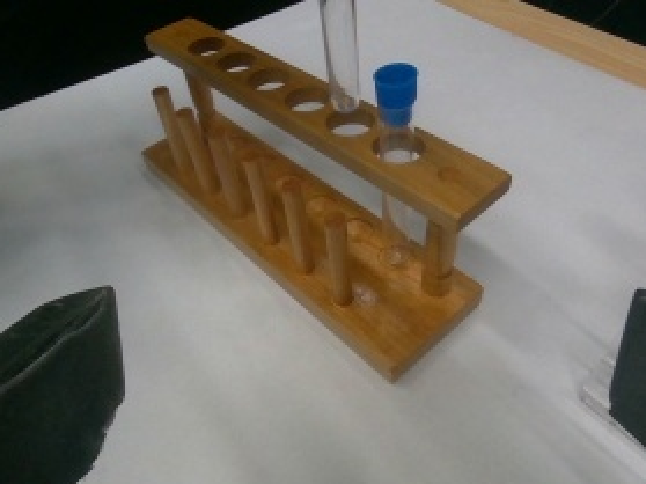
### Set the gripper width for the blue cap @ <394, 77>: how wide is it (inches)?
0.6 inches

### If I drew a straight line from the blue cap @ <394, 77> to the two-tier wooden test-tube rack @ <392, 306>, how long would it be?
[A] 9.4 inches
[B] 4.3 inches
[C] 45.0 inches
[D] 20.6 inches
B

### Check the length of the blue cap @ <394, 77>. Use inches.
0.9 inches

